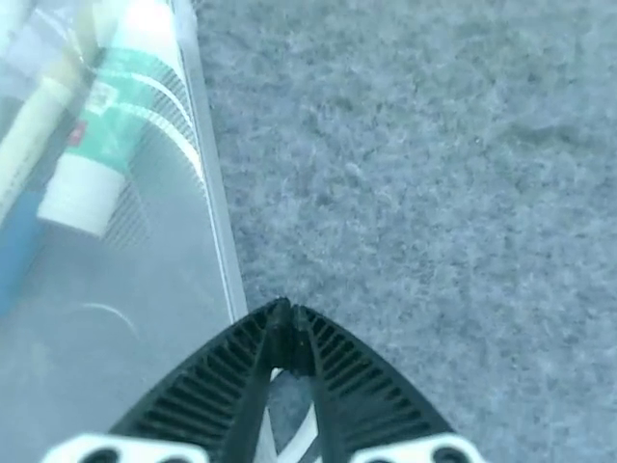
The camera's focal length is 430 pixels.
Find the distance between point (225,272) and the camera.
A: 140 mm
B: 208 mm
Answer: A
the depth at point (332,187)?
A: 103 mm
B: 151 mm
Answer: B
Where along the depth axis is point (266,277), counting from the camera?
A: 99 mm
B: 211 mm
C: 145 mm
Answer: C
